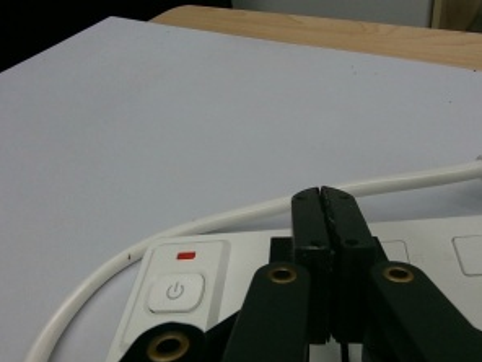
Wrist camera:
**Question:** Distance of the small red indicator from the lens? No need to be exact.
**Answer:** Roughly 12 centimetres.

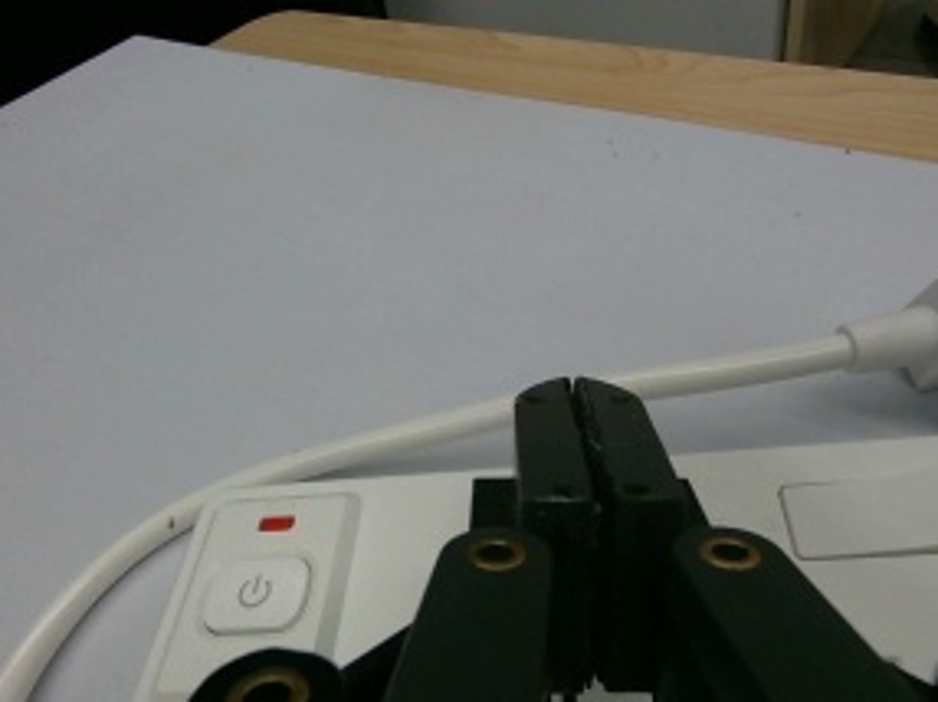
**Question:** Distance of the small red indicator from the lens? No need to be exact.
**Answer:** Roughly 13 centimetres.

